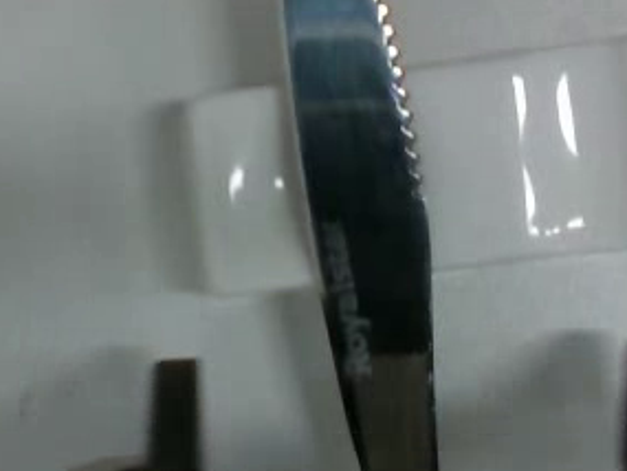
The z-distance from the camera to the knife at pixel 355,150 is 7.6in.
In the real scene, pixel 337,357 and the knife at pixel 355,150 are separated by 1.2in, point to point.
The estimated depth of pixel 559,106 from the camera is 7.9in.
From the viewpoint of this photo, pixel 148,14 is 8.5in away.
